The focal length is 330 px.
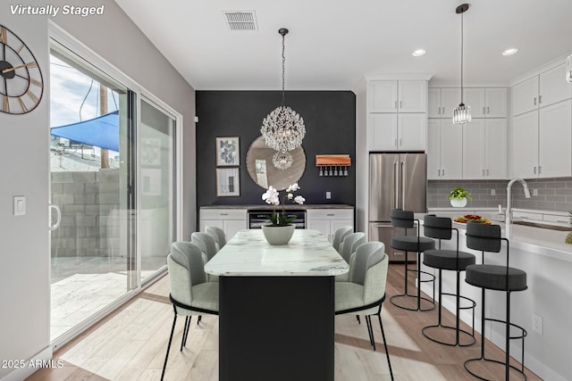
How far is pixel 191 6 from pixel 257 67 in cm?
171

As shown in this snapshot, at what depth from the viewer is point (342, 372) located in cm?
217

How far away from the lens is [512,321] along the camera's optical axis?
241 centimetres

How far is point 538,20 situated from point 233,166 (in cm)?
456

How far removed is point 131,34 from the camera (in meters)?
3.44

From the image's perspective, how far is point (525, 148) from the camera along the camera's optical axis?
5.23m

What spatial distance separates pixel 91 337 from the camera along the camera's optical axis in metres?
2.68

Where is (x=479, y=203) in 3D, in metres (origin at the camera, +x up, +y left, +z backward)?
(-0.24, -3.43, -5.87)

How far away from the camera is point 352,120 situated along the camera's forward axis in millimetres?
5984

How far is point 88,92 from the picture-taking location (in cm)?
289

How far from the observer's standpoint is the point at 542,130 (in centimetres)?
493

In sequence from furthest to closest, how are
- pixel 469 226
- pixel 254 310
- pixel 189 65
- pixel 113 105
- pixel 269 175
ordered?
pixel 269 175 > pixel 189 65 > pixel 113 105 > pixel 469 226 > pixel 254 310

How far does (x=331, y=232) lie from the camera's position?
541 centimetres

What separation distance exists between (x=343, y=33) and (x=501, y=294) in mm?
3062

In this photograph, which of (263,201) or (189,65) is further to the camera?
(263,201)

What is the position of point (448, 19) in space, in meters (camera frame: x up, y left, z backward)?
(1.80, -1.70, -3.46)

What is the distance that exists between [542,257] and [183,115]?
4.78 metres

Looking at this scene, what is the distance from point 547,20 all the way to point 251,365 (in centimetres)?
438

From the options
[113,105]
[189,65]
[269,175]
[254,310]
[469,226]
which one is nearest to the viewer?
[254,310]

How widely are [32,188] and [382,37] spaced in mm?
3743

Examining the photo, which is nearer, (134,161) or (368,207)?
(134,161)

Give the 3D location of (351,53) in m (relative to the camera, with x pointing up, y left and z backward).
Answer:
(1.81, -0.87, -4.36)

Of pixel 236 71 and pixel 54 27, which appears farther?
pixel 236 71
